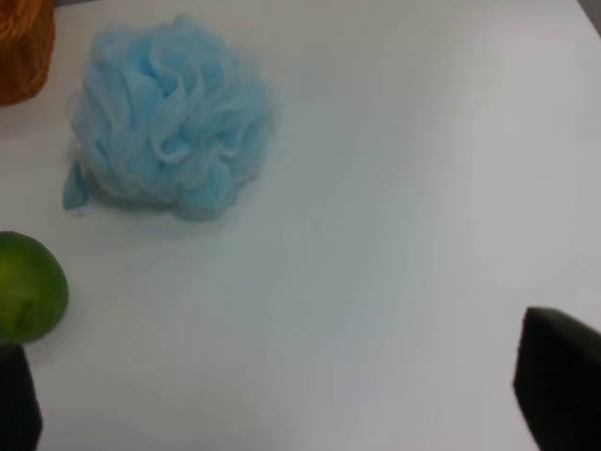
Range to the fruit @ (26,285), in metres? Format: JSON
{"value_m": 0.281}

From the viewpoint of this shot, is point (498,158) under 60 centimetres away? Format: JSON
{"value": true}

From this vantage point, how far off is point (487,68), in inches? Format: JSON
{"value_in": 16.8}

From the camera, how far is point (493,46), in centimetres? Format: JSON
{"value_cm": 44.0}

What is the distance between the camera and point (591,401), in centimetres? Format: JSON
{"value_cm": 9.4}

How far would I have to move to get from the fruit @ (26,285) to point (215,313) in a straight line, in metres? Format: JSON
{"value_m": 0.095}

